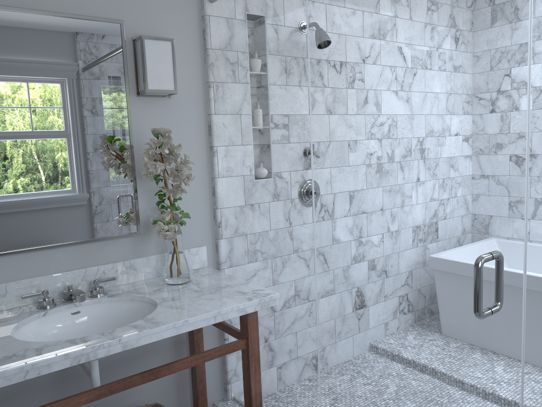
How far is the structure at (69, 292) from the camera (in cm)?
199.0
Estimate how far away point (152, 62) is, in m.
2.143
